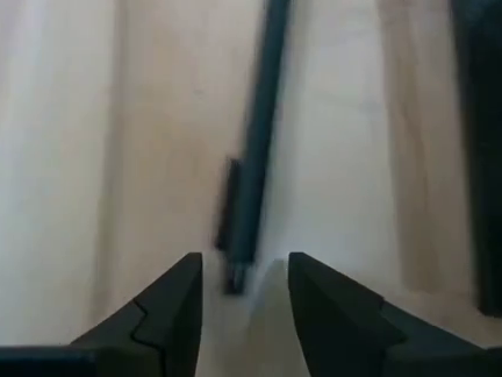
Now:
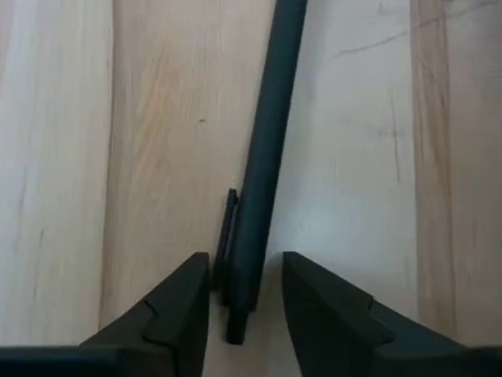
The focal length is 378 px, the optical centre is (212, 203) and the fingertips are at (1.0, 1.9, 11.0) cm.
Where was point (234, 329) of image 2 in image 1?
[231, 280]
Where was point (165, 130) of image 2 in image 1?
[164, 102]
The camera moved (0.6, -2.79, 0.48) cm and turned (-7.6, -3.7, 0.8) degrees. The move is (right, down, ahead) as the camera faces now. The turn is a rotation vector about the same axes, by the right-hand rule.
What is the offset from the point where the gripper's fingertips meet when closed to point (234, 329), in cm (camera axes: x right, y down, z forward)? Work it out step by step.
Same point in image 1: (231, 280)
Lens distortion: small
Without the rotation = (231, 280) rotated by (7.6, 3.7, -0.8) degrees = (256, 229)
Parallax in y = 229 - 329 = -100 px
Pixels from centre = 229 - 203 = 26 px
Depth = (focal length * move down - pixels from centre * move ahead) / parallax = (378 * (-2.79) - 26 * 0.48) / (-100) = (-1054.62 - 12.48) / (-100) = -1067.1 / (-100) = 10.7 cm
Right of the camera = (x - centre x) * depth / focal length = (234 - 212) * 10.7 / 378 = 0.6 cm
Down from the camera = (y - centre y) * depth / focal length = (329 - 203) * 10.7 / 378 = 3.6 cm
From the fingertips = (right, down, depth) - fingertips = (0.6, 3.6, 10.7) - (1.0, 1.9, 11.0) = (-0.4, 1.7, -0.3) cm
Would the fingertips close on that exact spot? maybe
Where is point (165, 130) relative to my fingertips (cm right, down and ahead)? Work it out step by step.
Same point in image 1: (164, 102)
Lens distortion: small
Without the rotation = (164, 102) rotated by (7.6, 3.7, -0.8) degrees = (185, 47)
Parallax in y = 47 - 130 = -83 px
Pixels from centre = 47 - 203 = -156 px
Depth = (focal length * move down - pixels from centre * move ahead) / parallax = (378 * (-2.79) - (-156) * 0.48) / (-83) = (-1054.62 - (-74.88)) / (-83) = -979.74 / (-83) = 11.8 cm
Right of the camera = (x - centre x) * depth / focal length = (165 - 212) * 11.8 / 378 = -1.5 cm
Down from the camera = (y - centre y) * depth / focal length = (130 - 203) * 11.8 / 378 = -2.3 cm
From the fingertips = (right, down, depth) - fingertips = (-1.5, -2.3, 11.8) - (1.0, 1.9, 11.0) = (-2.5, -4.2, 0.8) cm
Would the fingertips close on that exact spot? no
